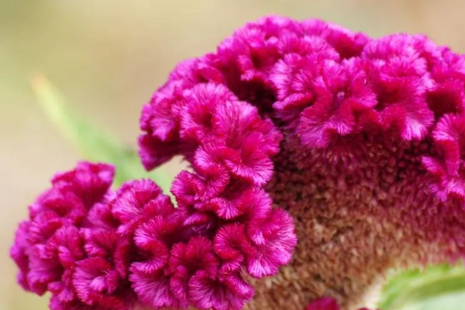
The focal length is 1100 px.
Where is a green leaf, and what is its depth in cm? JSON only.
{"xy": [91, 138], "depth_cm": 24.7}
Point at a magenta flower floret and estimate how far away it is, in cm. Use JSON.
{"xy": [304, 179], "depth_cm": 18.9}
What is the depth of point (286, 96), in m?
0.18
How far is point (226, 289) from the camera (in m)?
0.18
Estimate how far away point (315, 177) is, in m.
0.19
